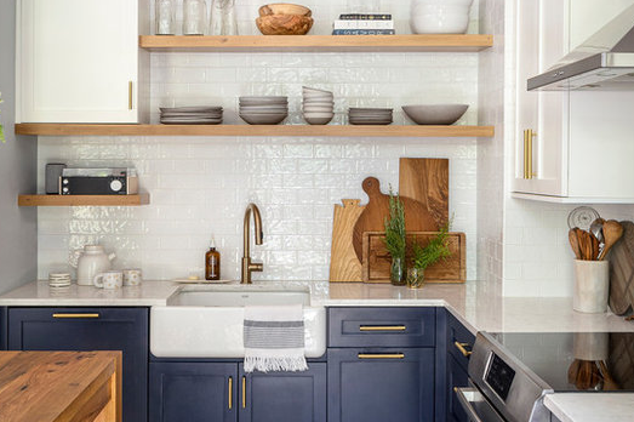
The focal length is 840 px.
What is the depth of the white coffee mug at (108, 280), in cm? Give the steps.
Opposite edges: (93, 280), (123, 280)
True size ≈ 13.2 cm
Size in pixels = 123 - 93 = 30 px
Depth = focal length * true size / size in pixels = 840 * 13.2 / 30 = 369.6 cm
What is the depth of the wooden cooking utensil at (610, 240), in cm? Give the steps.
Opposite edges: (608, 219), (605, 259)
True size ≈ 15.7 cm
Size in pixels = sqrt((608 - 605)^2 + (259 - 219)^2) = 40 px
Depth = focal length * true size / size in pixels = 840 * 15.7 / 40 = 329.7 cm
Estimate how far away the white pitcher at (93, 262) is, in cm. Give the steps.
Opposite edges: (92, 244), (92, 285)
True size ≈ 19.2 cm
Size in pixels = 285 - 244 = 41 px
Depth = focal length * true size / size in pixels = 840 * 19.2 / 41 = 393.4 cm
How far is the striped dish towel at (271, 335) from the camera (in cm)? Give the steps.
Opposite edges: (274, 306), (274, 372)
True size ≈ 27.3 cm
Size in pixels = 372 - 306 = 66 px
Depth = focal length * true size / size in pixels = 840 * 27.3 / 66 = 347.5 cm
